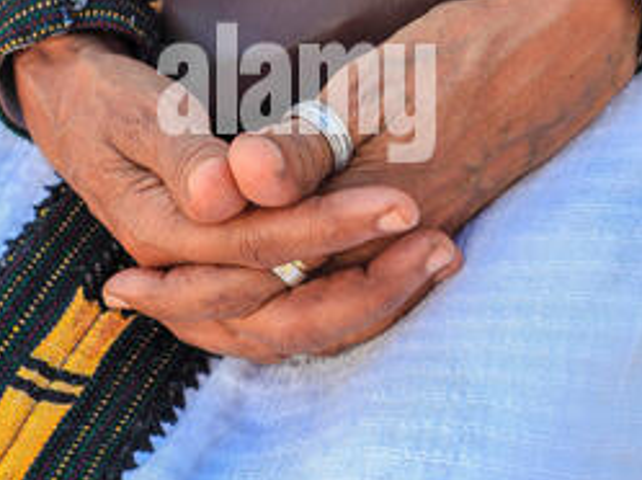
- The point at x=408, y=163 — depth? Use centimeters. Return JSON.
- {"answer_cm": 62.7}
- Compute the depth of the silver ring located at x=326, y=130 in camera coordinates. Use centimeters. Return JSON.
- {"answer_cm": 62.6}
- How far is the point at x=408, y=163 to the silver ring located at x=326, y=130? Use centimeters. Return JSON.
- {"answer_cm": 2.7}
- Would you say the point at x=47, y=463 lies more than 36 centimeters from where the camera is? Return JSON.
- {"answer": true}
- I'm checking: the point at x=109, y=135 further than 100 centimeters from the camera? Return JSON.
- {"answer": false}
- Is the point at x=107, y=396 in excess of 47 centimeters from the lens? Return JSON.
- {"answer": true}
